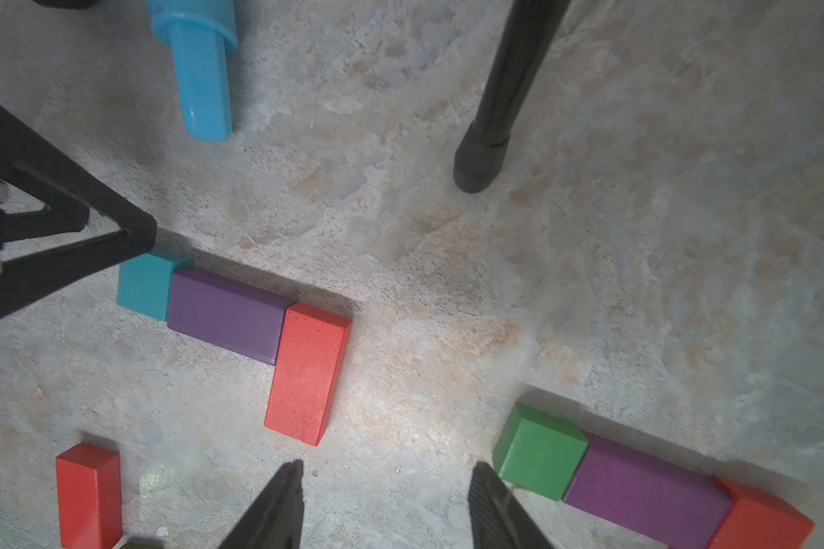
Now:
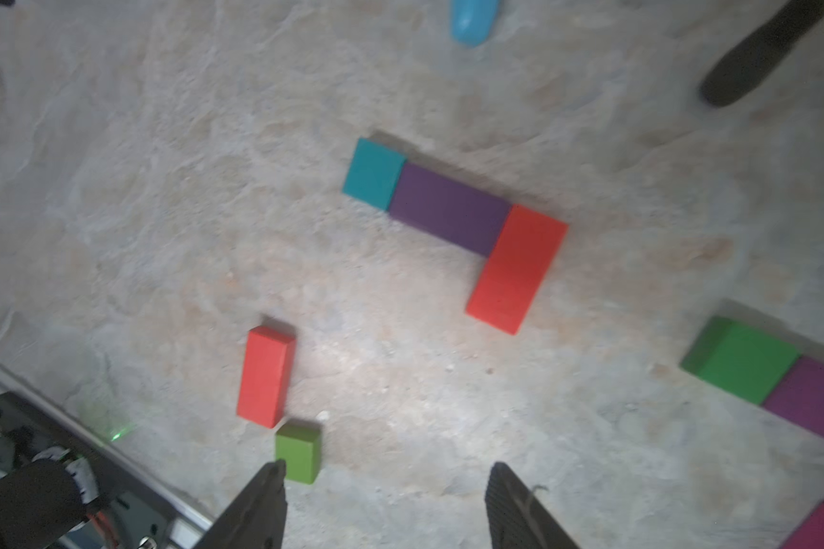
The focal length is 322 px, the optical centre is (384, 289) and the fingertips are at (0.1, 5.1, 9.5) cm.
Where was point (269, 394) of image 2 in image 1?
[90, 520]
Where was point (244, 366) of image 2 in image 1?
[59, 491]
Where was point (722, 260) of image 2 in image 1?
[513, 344]
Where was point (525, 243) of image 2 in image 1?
[309, 347]
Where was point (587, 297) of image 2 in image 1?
[393, 392]
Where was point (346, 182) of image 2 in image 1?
[118, 295]
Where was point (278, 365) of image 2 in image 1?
[94, 489]
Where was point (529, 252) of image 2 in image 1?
[316, 355]
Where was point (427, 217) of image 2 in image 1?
[205, 327]
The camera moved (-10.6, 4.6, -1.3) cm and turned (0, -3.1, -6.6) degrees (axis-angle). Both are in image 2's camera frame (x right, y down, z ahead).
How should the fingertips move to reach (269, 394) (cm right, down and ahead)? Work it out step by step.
In image 1: (90, 520)
Lens distortion: small
With the camera's turn undone = (90, 520) rotated by (0, 3.1, 6.6) degrees = (98, 476)
Shift in x = 98 - 269 = -171 px
Pixels from centre = 98 - 384 = -286 px
Depth = (focal length · move right - pixels from centre · move ahead) / shift = (322 · (-10.6) - (-286) · (-1.3)) / (-171) = (-3413.2 - 371.8) / (-171) = -3785 / (-171) = 22.1 cm
Right of the camera ≈ -7.9 cm
Down from the camera ≈ 6.7 cm
Offset = (right, down, depth) - fingertips = (-7.9, 6.7, 22.1) - (0.1, 5.1, 9.5) = (-8.0, 1.6, 12.6) cm
Would the fingertips close on that exact spot? no
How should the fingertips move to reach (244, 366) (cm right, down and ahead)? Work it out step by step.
In image 1: (59, 491)
Lens distortion: small
With the camera's turn undone = (59, 491) rotated by (0, 3.1, 6.6) degrees = (73, 445)
Shift in x = 73 - 244 = -171 px
Pixels from centre = 73 - 384 = -311 px
Depth = (focal length · move right - pixels from centre · move ahead) / shift = (322 · (-10.6) - (-311) · (-1.3)) / (-171) = (-3413.2 - 404.3) / (-171) = -3817.5 / (-171) = 22.3 cm
Right of the camera ≈ -9.6 cm
Down from the camera ≈ 4.9 cm
Offset = (right, down, depth) - fingertips = (-9.6, 4.9, 22.3) - (0.1, 5.1, 9.5) = (-9.7, -0.2, 12.8) cm
Would the fingertips close on that exact spot? no
